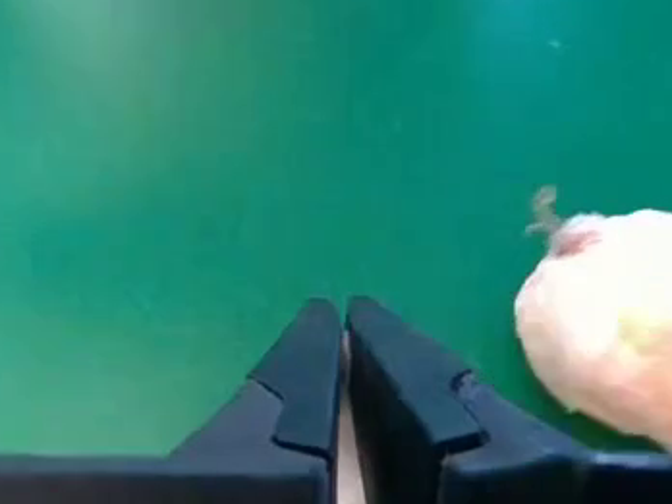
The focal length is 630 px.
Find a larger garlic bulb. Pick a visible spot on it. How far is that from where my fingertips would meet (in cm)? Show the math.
Where the fingertips would meet: at (341, 339), depth ≈ 11.0 cm
Larger garlic bulb: at (649, 333), depth ≈ 11.6 cm
Forward = object depth − fingertip depth = 11.6 − 11.0 = 0.6 cm
Right of the fingertips ≈ 5.8 cm
Down from the fingertips ≈ 0.0 cm
Straight-line distance = √(forward² + right² + down²) = √(0.6² + 5.8² + 0.0²) = 5.8 cm
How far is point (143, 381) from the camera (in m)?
0.145
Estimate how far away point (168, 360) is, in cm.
14.8
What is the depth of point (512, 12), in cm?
21.4
